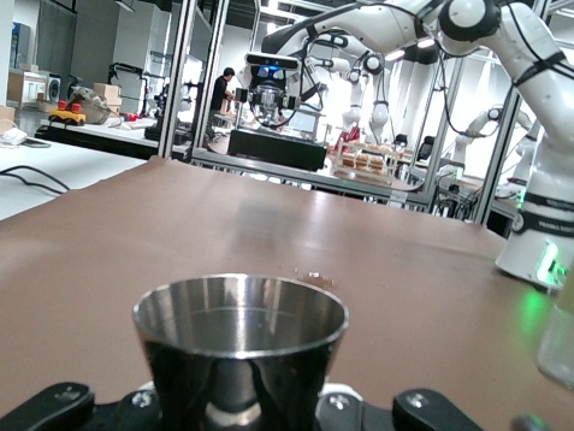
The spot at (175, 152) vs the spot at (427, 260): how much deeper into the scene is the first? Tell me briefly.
About 1213 millimetres further away.
